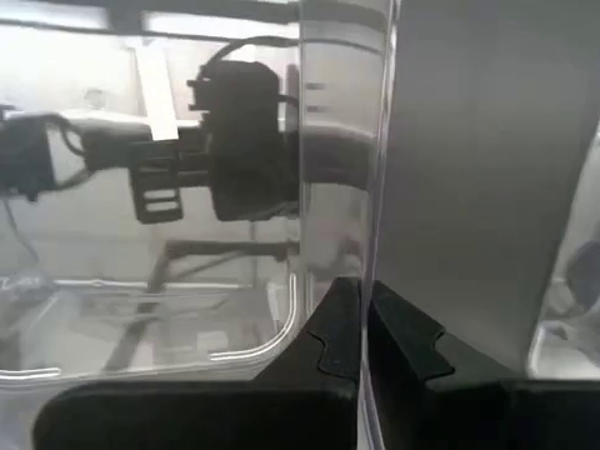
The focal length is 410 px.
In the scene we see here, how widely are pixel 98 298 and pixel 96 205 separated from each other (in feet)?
0.141

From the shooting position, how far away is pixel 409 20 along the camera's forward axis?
15.9 centimetres

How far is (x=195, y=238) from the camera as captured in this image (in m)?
0.179

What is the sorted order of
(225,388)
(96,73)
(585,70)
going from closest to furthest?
(225,388) < (96,73) < (585,70)

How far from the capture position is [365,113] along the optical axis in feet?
0.558

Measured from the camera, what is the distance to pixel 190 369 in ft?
0.641

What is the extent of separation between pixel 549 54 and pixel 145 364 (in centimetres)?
23.3

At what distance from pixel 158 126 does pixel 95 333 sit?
0.098 metres

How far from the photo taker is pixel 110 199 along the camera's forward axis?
168mm

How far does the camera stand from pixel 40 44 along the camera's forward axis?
0.147 meters

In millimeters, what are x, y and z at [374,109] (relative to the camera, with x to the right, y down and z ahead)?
(32, -49, 170)

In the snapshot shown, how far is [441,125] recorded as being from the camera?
0.581ft

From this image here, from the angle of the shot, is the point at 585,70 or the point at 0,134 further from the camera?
the point at 585,70

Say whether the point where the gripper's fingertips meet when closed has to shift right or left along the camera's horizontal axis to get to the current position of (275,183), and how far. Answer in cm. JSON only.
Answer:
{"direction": "left", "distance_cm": 2.6}

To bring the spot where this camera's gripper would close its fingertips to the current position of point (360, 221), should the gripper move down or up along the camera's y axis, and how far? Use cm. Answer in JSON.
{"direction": "up", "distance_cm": 2.1}

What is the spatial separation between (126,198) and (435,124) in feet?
0.443

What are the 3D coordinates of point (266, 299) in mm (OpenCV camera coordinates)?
(-15, 35, 190)

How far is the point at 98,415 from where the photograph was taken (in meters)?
0.036

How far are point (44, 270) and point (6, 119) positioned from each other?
6.2 cm

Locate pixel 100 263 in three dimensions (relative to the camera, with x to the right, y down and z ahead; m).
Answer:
(-0.085, 0.016, 0.177)

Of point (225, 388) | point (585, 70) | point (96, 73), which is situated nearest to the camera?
point (225, 388)

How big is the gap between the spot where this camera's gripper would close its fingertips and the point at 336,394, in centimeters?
7.6

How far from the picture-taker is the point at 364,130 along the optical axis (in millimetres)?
172

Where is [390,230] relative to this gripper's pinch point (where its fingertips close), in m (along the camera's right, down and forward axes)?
(0.027, -0.017, 0.080)

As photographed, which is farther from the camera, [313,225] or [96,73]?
[313,225]

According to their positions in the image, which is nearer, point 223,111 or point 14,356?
point 223,111

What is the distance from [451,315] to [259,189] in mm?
115
